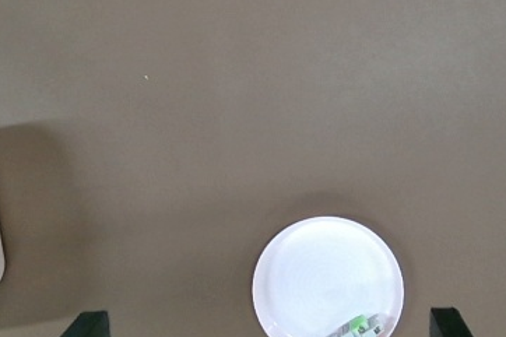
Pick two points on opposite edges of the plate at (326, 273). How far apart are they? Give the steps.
Physical size ≈ 18.2 cm
Edge pixels: (253, 291), (403, 291)
Size in pixels = 403 − 253 = 150 px
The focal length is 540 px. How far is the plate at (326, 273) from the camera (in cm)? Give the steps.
Distance from the camera = focal length × physical size ÷ size in pixels = 540 × 18.2 ÷ 150 = 65.5 cm
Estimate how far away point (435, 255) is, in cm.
66.4
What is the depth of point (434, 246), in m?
0.664
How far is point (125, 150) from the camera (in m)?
0.688
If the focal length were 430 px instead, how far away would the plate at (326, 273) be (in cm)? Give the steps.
Distance from the camera = focal length × physical size ÷ size in pixels = 430 × 18.2 ÷ 150 = 52.2 cm
